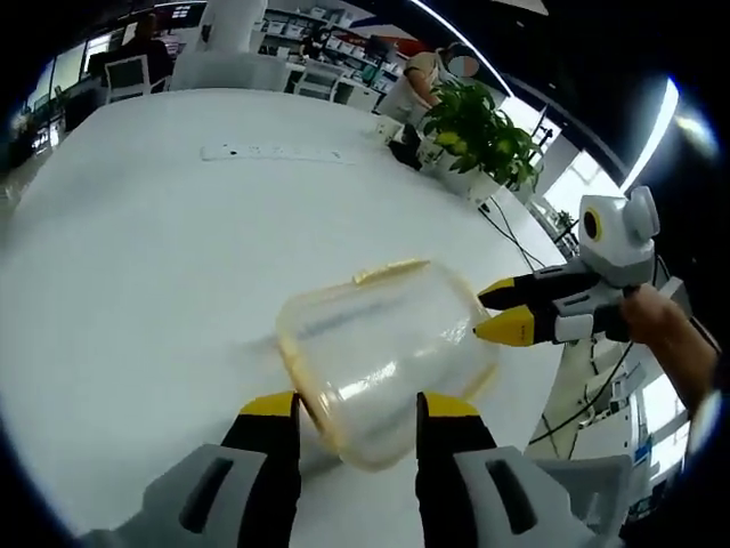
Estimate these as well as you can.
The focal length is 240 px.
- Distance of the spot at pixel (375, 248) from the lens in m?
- 0.311 m
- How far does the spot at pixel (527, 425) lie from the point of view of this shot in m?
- 0.243 m
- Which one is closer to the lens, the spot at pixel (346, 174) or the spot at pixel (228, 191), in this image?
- the spot at pixel (228, 191)
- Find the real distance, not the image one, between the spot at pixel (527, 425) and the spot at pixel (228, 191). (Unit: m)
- 0.524 m
